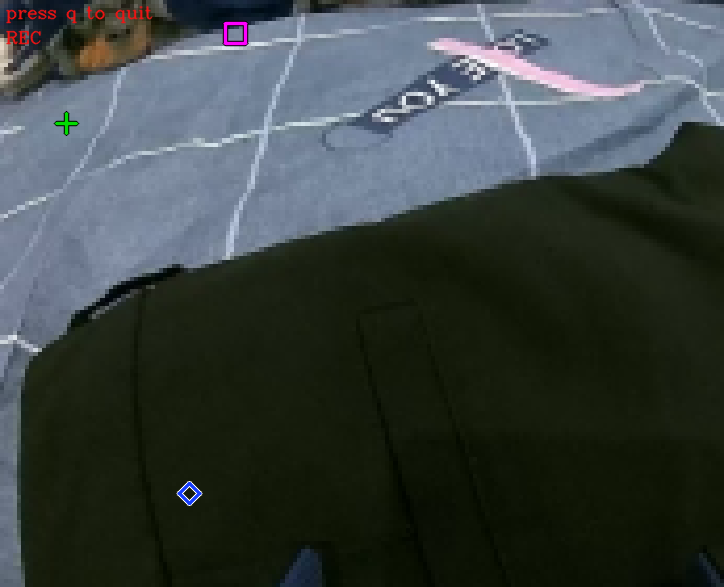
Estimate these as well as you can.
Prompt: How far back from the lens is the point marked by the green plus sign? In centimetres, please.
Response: 33.6

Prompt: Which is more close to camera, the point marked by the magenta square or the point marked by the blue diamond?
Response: point marked by the blue diamond

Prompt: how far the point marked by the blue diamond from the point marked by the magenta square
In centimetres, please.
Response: 34.4

